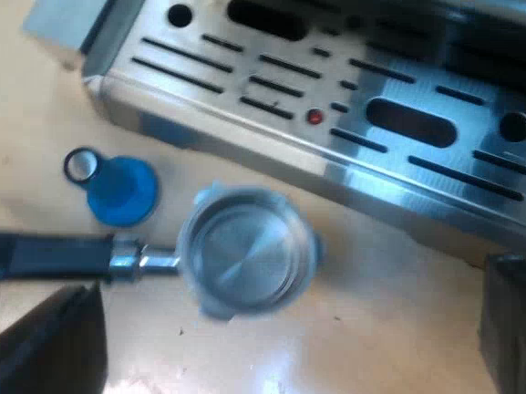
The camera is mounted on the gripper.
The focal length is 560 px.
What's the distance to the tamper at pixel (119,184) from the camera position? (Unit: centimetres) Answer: about 36 cm
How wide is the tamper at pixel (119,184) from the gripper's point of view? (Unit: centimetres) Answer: about 5 cm
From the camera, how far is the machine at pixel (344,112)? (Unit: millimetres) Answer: about 339 mm
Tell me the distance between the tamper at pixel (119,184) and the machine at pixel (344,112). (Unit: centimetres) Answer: about 15 cm
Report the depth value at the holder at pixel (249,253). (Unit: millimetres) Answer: about 278 mm
